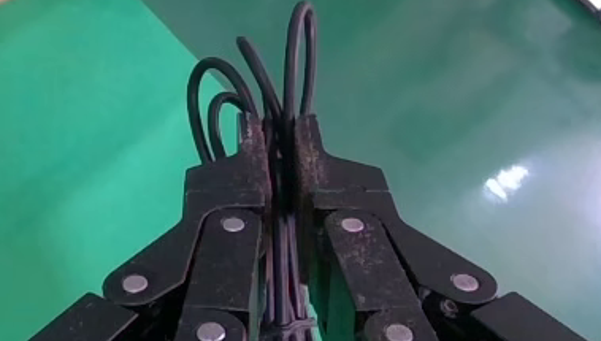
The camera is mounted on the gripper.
Please report the distance between the lens and pixel (424,199).
=> 0.472 meters.
Please report the distance between the lens and pixel (562,194).
=> 0.545 meters.
Please report the distance between the lens and pixel (199,40).
=> 0.432 meters.
Please report the distance between the lens and pixel (7,270).
=> 0.319 meters.
Please report the distance between the lens and pixel (88,76).
=> 0.377 meters.
